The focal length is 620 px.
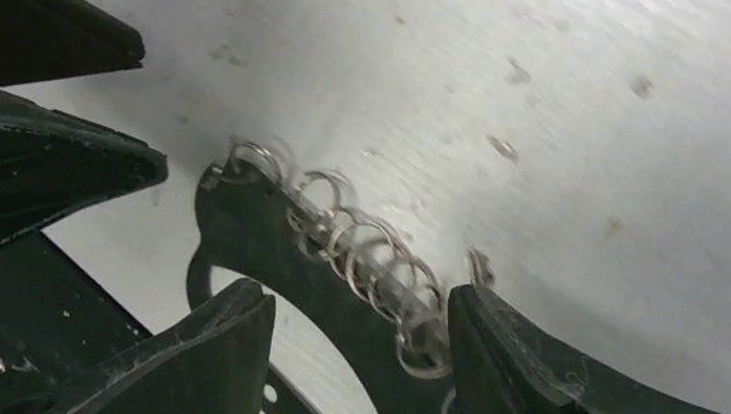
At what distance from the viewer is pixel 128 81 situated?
0.266m

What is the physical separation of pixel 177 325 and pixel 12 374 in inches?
10.72

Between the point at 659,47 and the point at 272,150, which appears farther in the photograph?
the point at 272,150

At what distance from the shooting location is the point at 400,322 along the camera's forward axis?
224mm

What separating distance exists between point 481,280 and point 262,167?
0.094 metres

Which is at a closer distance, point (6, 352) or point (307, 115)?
point (307, 115)

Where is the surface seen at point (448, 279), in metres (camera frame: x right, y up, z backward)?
(0.029, -0.025, -0.215)

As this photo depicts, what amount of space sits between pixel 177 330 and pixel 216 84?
15.8 cm

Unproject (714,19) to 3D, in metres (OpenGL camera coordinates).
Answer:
(0.097, 0.052, -0.171)

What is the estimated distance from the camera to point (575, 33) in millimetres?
187

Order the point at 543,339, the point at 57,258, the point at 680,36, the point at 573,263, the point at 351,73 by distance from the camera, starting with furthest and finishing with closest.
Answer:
the point at 57,258, the point at 351,73, the point at 573,263, the point at 680,36, the point at 543,339

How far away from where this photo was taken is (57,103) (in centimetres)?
28.6

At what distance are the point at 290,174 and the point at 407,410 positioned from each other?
0.322 feet

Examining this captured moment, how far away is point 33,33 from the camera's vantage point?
21.2 centimetres

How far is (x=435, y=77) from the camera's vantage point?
20.7 centimetres

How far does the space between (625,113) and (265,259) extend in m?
0.142

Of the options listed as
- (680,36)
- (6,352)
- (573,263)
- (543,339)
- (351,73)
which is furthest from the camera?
(6,352)

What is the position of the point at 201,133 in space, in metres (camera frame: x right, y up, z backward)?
(-0.067, 0.030, -0.252)

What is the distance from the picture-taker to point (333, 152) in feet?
0.746

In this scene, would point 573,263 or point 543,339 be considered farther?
point 573,263

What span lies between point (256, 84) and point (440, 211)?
0.284ft

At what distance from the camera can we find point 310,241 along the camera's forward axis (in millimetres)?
236

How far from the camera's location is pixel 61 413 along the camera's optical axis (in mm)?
67
